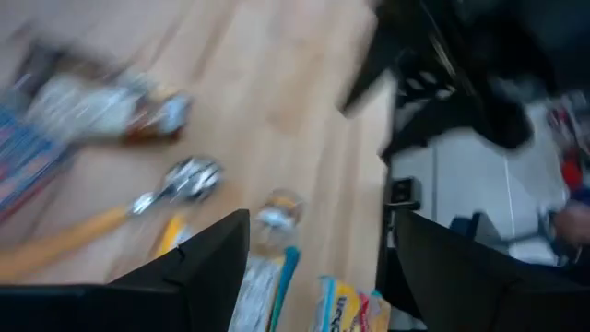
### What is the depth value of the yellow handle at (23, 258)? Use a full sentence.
The distance between the camera and the yellow handle at (23, 258) comes out to 19.1 cm.

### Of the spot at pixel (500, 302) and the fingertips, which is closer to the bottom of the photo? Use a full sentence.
The spot at pixel (500, 302) is nearer the bottom of the photo than the fingertips.

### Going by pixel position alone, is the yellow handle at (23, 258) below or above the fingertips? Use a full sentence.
The yellow handle at (23, 258) appears below the fingertips in the camera image.

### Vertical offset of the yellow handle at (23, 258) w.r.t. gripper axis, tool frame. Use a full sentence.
Viewed through the wrist-mounted camera, the yellow handle at (23, 258) is displaced vertically from the gripper's boresight by 6.4 cm down.

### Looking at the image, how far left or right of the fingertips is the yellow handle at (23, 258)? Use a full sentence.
The left/right displacement of the yellow handle at (23, 258) relative to the tool tip is 18.7 cm to the left.

